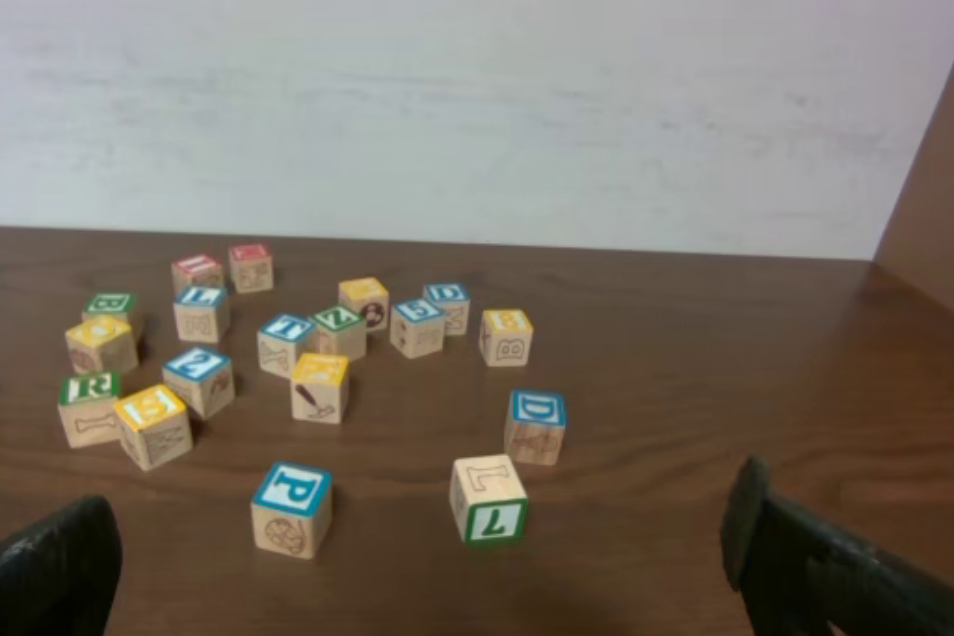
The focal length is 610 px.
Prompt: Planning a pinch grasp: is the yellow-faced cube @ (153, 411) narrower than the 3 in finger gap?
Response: Yes

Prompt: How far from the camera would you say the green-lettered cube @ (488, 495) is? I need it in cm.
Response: Around 28.7 cm

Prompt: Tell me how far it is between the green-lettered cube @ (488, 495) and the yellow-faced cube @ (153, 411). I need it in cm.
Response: Around 18.1 cm

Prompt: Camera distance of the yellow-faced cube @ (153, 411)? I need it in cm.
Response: Around 32.1 cm

